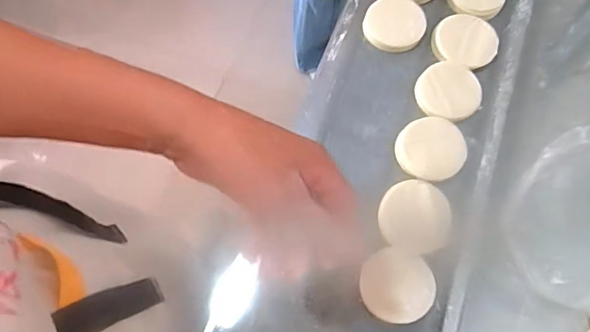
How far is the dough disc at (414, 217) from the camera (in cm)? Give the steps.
Endpoints: (416, 179), (416, 253)
Actual span ≈ 9.1 cm
Apparent span = 253 - 179 = 74 px
Focal length ≈ 500 px
Depth = focal length · actual span / apparent span = 500 · 9.1 / 74 = 61.5 cm
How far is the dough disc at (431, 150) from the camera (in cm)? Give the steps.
Endpoints: (394, 149), (468, 149)
Actual span ≈ 9.6 cm
Apparent span = 468 - 394 = 74 px
Depth = focal length · actual span / apparent span = 500 · 9.6 / 74 = 64.9 cm
